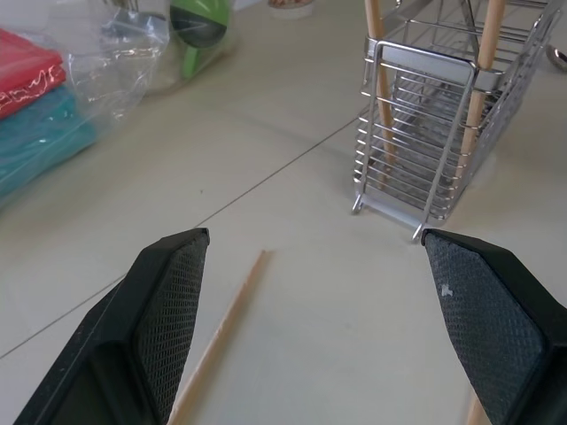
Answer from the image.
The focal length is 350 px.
Question: The surface at 410,181 is how far from the camera? Answer in cm.
Answer: 30.7 cm

Question: How much distance lies between the surface at 410,181 and the surface at 66,25, point to point? Answer in cm.
Answer: 43.9 cm

Question: Work out how far the surface at 187,72 is from the surface at 58,236. Answer in cm.
Answer: 26.5 cm

Question: camera to the surface at 58,236 distance pls
Answer in cm.
Answer: 31.3 cm

Question: Need depth of the surface at 200,203 from the camera. Answer in cm.
Answer: 32.7 cm

Question: i need the depth for the surface at 77,21
Answer in cm.
Answer: 41.4 cm

